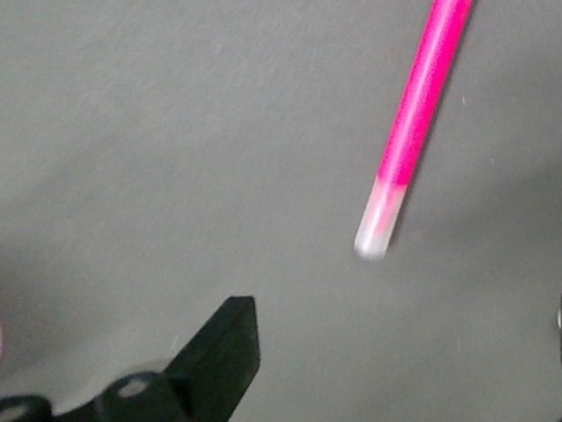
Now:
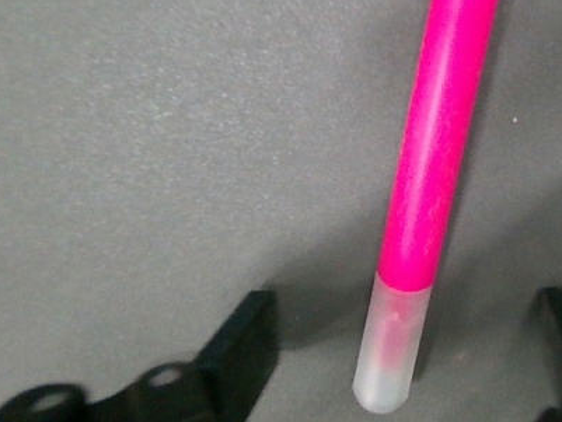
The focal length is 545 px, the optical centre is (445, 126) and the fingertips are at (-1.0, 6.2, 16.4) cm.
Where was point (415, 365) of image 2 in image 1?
[390, 237]
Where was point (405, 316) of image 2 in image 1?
[388, 203]
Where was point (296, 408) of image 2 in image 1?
[309, 252]
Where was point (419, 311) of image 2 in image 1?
[398, 201]
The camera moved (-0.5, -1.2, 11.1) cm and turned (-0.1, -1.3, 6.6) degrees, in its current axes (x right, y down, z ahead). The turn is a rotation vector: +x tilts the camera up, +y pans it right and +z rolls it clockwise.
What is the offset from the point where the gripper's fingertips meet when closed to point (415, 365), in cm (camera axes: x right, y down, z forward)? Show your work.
Match in image 1: (390, 237)
Lens distortion: small
With the camera's turn undone = (390, 237) rotated by (0.1, 1.3, -6.6) degrees = (415, 241)
Shift in y = 241 - 365 = -124 px
Pixels from centre = 241 - 126 = 115 px
Depth = (focal length · move down - pixels from centre · move ahead) / shift = (545 · (-1.2) - 115 · 11.1) / (-124) = (-654 - 1276.5) / (-124) = -1930.5 / (-124) = 15.6 cm
Right of the camera = (x - centre x) · depth / focal length = (415 - 445) · 15.6 / 545 = -0.9 cm
Down from the camera = (y - centre y) · depth / focal length = (365 - 126) · 15.6 / 545 = 6.8 cm
From the fingertips = (right, down, depth) - fingertips = (-0.9, 6.8, 15.6) - (-1.0, 6.2, 16.4) = (0.1, 0.6, -0.8) cm
Would the fingertips close on that exact spot? yes
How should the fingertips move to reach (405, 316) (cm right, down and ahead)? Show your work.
Match in image 1: (388, 203)
Lens distortion: small
With the camera's turn undone = (388, 203) rotated by (0.1, 1.3, -6.6) degrees = (410, 207)
Shift in y = 207 - 316 = -109 px
Pixels from centre = 207 - 126 = 81 px
Depth = (focal length · move down - pixels from centre · move ahead) / shift = (545 · (-1.2) - 81 · 11.1) / (-109) = (-654 - 899.1) / (-109) = -1553.1 / (-109) = 14.2 cm
Right of the camera = (x - centre x) · depth / focal length = (405 - 445) · 14.2 / 545 = -1.0 cm
Down from the camera = (y - centre y) · depth / focal length = (316 - 126) · 14.2 / 545 = 5.0 cm
From the fingertips = (right, down, depth) - fingertips = (-1.0, 5.0, 14.2) - (-1.0, 6.2, 16.4) = (0.0, -1.2, -2.2) cm
Would the fingertips close on that exact spot? maybe
